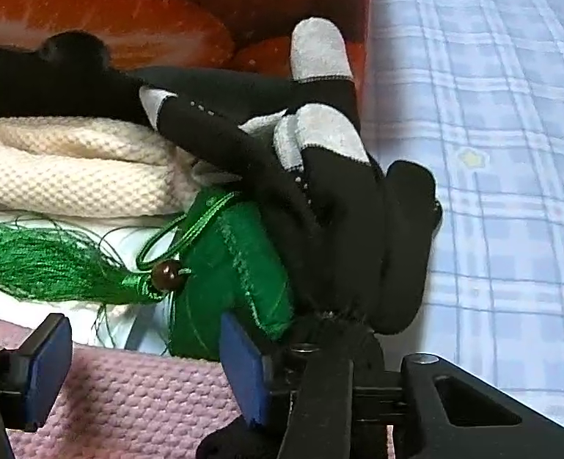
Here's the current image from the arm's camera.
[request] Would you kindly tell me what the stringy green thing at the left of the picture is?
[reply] It is a green tassel.
[request] Depth to pixel (x=477, y=19), please. Give it in millimeters.
[reply] ~366 mm
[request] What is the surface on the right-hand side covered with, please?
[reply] A light blue checked cloth
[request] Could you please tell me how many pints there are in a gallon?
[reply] There are eight pints in a gallon.
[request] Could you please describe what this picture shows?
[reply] A robot gripper is reaching towards a pile of soft items, including a black glove with light grey fingertips, a green tasselled pouch and folded textured cloths, beside a red box.
